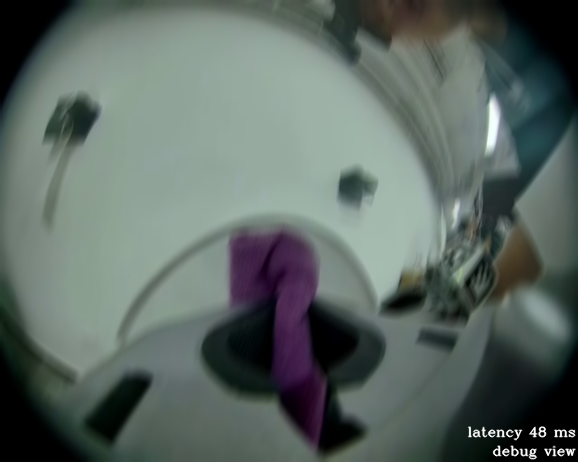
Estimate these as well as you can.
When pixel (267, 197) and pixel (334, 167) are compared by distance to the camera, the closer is pixel (267, 197).
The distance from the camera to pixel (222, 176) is 337 millimeters.
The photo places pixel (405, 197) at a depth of 975 millimeters.
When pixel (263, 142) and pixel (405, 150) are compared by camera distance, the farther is pixel (405, 150).
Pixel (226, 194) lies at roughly 343 millimeters from the camera.
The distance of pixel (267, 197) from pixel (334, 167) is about 339 millimeters.
